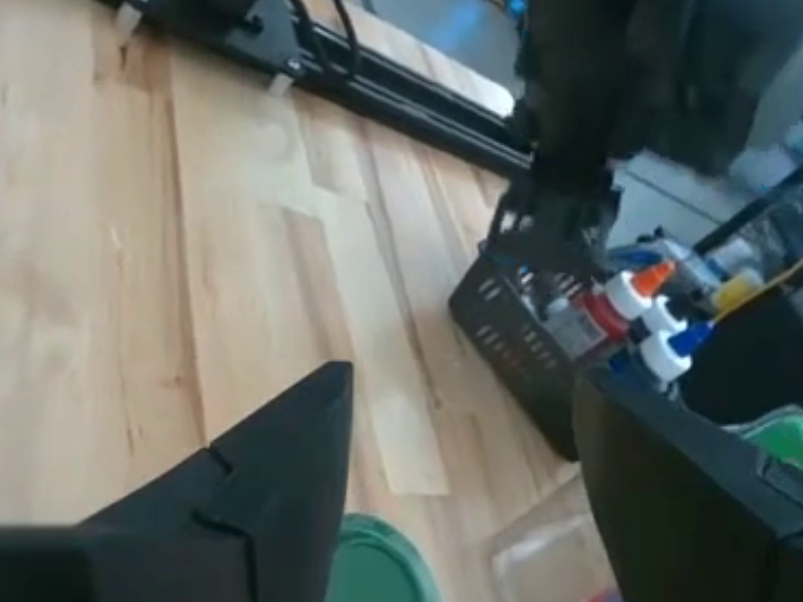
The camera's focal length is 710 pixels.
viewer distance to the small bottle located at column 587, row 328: 43.2 cm
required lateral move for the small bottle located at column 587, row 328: right
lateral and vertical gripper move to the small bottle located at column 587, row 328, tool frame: 9.6 cm right and 13.1 cm down
